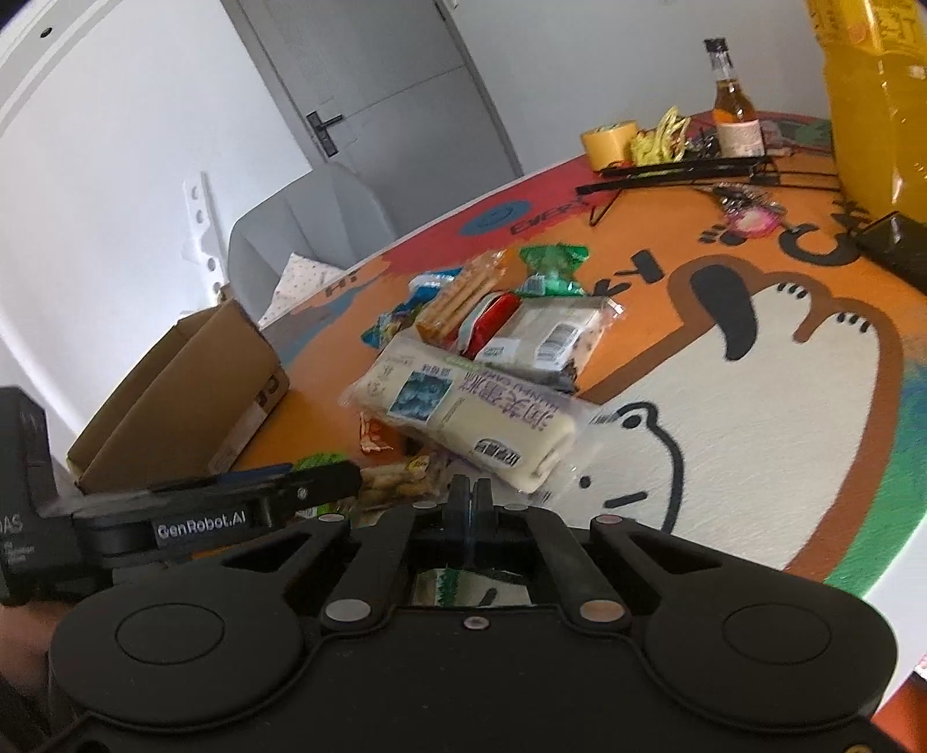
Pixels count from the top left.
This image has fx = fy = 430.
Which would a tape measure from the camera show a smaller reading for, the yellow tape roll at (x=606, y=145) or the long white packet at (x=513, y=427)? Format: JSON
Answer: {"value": "the long white packet"}
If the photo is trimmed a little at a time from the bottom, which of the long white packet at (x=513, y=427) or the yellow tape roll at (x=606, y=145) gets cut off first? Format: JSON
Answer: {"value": "the long white packet"}
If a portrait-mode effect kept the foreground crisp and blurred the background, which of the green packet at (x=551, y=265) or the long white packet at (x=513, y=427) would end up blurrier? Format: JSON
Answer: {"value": "the green packet"}
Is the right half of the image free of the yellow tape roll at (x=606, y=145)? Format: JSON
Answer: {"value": "no"}
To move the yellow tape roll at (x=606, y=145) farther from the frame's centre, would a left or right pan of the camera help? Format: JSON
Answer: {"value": "left"}
